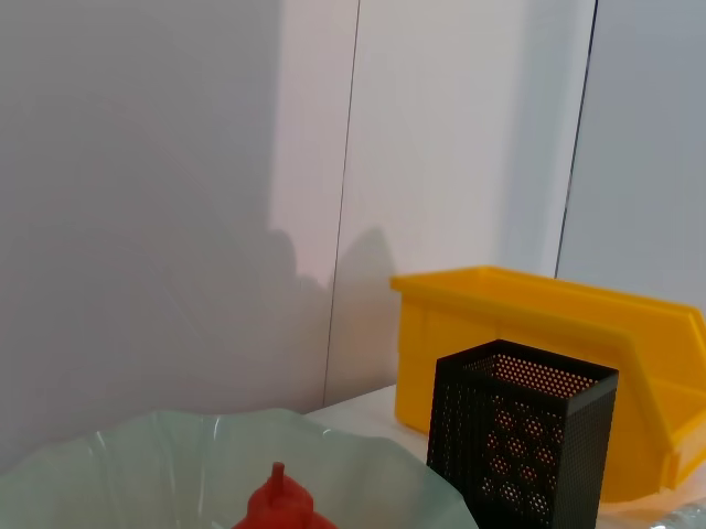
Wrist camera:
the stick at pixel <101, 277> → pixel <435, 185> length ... Stick not visible.
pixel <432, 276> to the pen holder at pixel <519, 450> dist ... 23.5 cm.
